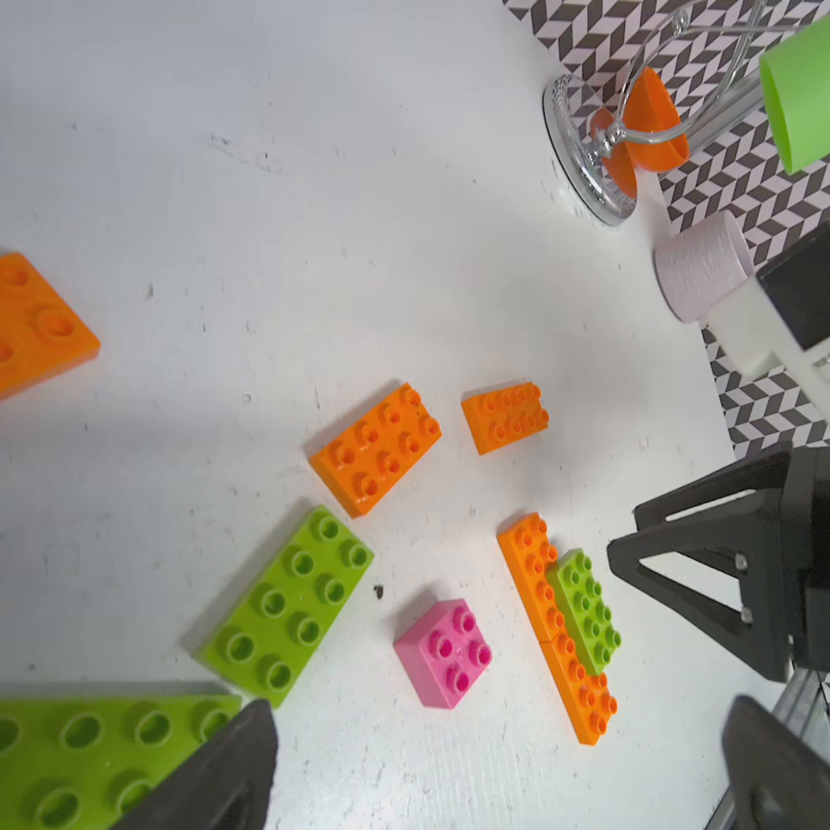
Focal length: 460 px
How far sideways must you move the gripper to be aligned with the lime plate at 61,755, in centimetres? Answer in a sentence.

Seen from the wrist camera, the lime plate at 61,755 is offset from the fingertips by 11 centimetres left.

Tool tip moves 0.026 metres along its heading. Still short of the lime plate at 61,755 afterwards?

no

